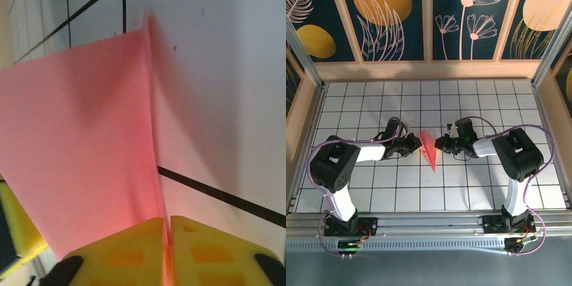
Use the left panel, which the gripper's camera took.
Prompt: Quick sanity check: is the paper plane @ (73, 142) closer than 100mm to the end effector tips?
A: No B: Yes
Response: B: Yes

